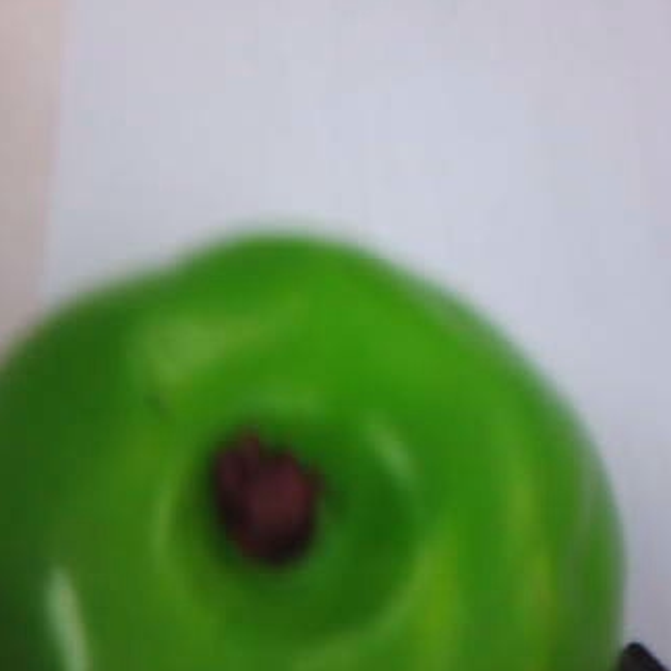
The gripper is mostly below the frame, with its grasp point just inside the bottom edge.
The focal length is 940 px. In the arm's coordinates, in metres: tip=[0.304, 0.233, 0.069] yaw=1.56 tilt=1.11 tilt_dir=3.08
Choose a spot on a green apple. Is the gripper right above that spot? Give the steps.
Green apple: at (251, 564)
Where the gripper would land: (249, 655)
Gap right in the picture: about 0.000 m
Gap up in the picture: about 0.003 m
Picture right, in the arm's axes = (cos(yaw), sin(yaw)) = (cos(1.56), sin(1.56)) = (0.011, 1.000)
Picture up, in the arm's axes = (-sin(yaw), cos(yaw)) = (-1.000, 0.011)
Move = gap right * picture right + gap up * picture up = 0.000 * (0.011, 1.000) + 0.003 * (-1.000, 0.011) = (-0.003, 0.000) m
Target = tip + move = (0.304, 0.233) + (-0.003, 0.000) = (0.301, 0.233) m
Distance to move = sqrt((-0.003)^2 + 0.000^2) = 0.003 m
Lined up (within 0.02 m)? 0.003 < 0.02, so yes
